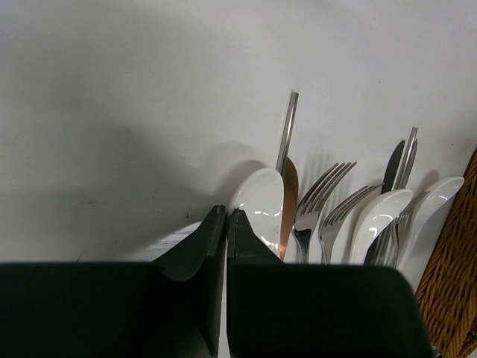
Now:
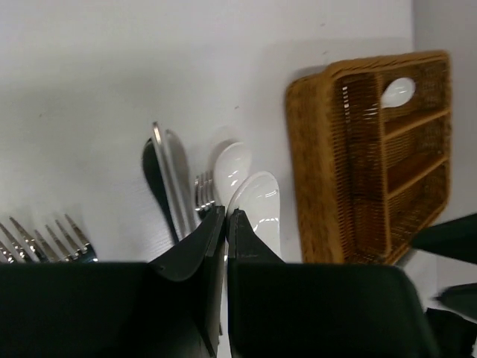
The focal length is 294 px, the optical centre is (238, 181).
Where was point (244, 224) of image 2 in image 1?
on the gripper
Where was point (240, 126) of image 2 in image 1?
[446, 162]
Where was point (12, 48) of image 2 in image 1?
[398, 16]
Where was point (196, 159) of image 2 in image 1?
[417, 175]
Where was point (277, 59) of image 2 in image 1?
out of view
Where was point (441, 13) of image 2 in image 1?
out of view
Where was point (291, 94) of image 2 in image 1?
out of view
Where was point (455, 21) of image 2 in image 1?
out of view
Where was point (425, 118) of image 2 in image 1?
out of view
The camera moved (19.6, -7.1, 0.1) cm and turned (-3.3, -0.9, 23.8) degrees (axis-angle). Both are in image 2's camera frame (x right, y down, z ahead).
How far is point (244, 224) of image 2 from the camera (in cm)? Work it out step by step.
In image 1: it moves with the camera, so can't triangulate
Estimated depth ≈ 11.7 cm
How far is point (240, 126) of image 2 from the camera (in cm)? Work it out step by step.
In image 1: (446, 162)
Lens distortion: small
Without the rotation = (446, 162) rotated by (3.3, 0.9, -23.8) degrees = (426, 60)
Shift in x = 426 − 240 = 186 px
Pixels from centre = 426 − 238 = 188 px
Depth = (focal length × move right − pixels from centre × move ahead) / shift = (294 × 19.6 − 188 × 0.1) / 186 = (5762.4 − 18.8) / 186 = 5743.6 / 186 = 30.9 cm
